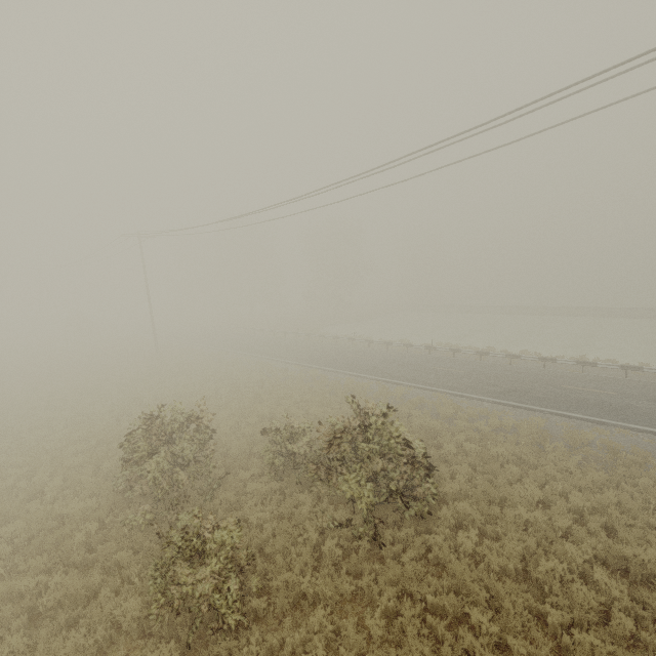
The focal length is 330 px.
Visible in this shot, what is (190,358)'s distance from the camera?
31.8m

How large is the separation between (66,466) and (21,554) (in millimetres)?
4545

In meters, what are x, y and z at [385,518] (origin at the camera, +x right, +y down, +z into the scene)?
(1.68, 5.50, 9.49)

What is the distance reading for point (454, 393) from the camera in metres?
18.3

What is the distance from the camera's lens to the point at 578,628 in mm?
6430

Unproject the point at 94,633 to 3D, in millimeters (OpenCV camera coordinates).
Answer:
(-4785, 6278, 6730)

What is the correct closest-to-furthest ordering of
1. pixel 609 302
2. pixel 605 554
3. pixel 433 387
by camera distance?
1. pixel 605 554
2. pixel 433 387
3. pixel 609 302

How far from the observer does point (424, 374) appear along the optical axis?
21484mm

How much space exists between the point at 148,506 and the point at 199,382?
14.3m

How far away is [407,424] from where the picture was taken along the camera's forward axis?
14.4 meters

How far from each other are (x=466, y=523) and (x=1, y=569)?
1183cm

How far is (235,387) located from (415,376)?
12.0 m

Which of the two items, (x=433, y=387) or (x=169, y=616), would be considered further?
(x=433, y=387)

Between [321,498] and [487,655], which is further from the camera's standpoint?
[321,498]

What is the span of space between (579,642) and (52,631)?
1015cm

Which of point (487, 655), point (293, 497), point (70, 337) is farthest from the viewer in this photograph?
point (70, 337)

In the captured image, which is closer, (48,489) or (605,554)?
(605,554)
